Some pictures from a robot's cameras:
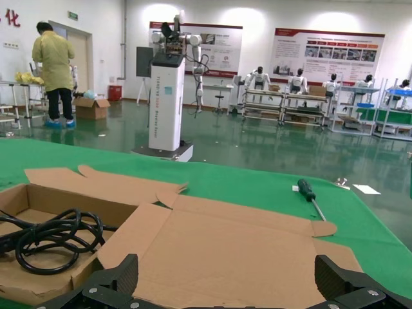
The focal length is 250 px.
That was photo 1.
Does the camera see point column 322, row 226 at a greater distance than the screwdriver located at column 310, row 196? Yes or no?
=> no
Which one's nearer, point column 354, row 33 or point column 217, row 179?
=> point column 217, row 179
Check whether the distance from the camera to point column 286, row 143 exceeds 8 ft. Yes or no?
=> yes
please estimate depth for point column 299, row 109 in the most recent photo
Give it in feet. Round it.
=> 20 ft
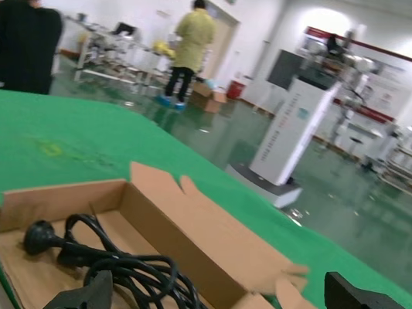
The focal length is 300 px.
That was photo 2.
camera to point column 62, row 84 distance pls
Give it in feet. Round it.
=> 13 ft
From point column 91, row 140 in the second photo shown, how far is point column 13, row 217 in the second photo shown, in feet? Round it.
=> 1 ft
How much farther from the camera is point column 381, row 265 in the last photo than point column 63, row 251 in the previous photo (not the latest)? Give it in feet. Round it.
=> 7 ft
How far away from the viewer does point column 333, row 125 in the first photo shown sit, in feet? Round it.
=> 19 ft
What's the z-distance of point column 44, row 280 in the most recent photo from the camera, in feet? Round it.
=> 1 ft
